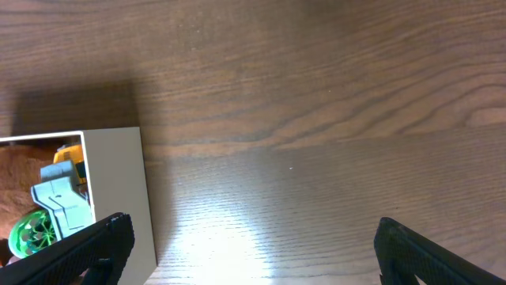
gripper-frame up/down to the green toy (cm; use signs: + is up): -12.8
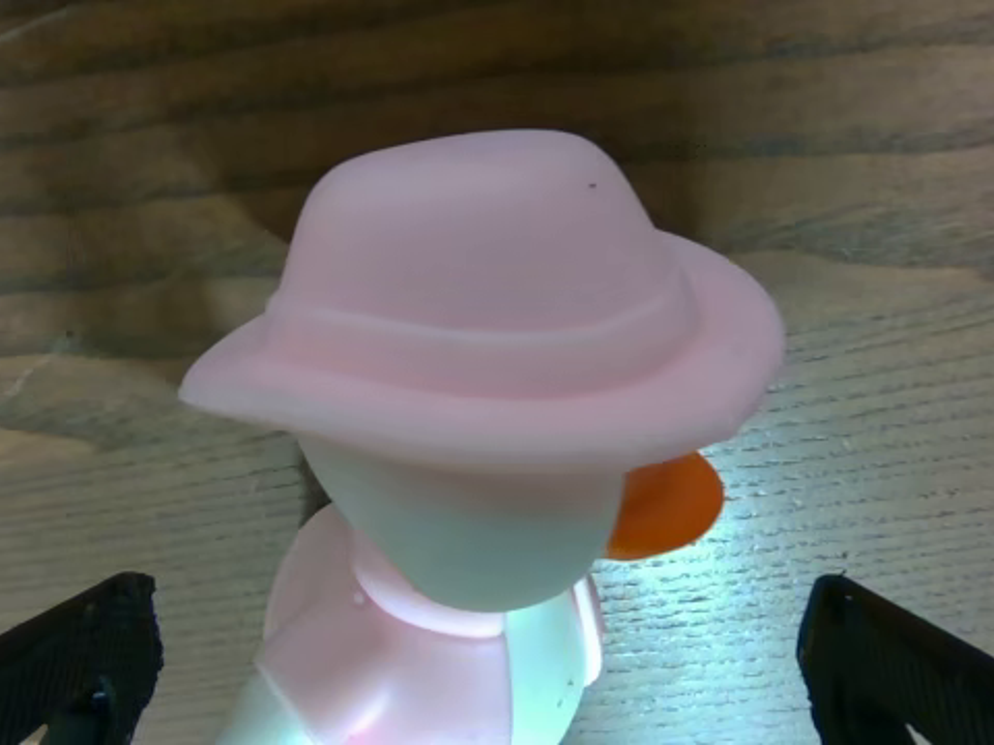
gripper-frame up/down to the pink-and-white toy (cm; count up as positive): +4.6
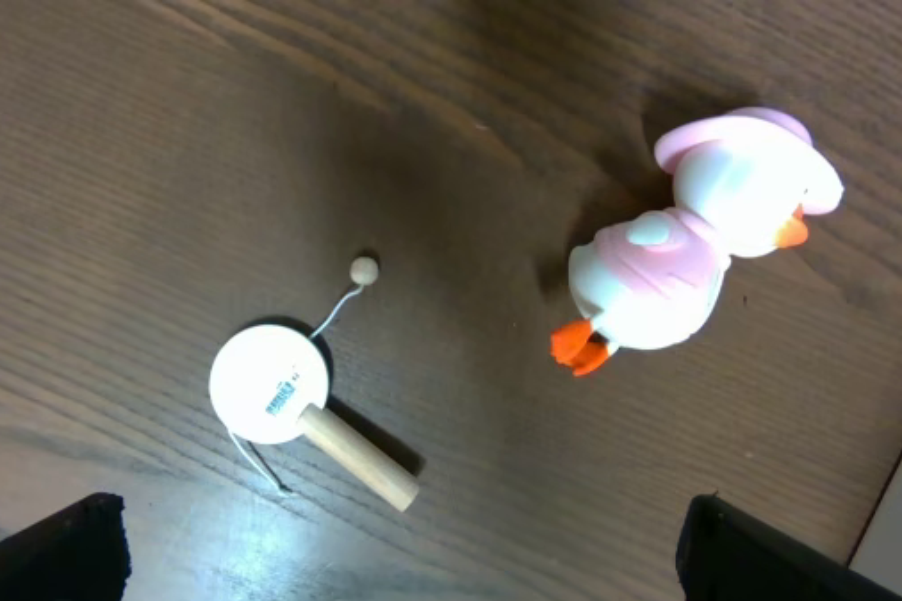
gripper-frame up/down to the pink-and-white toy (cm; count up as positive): +3.3
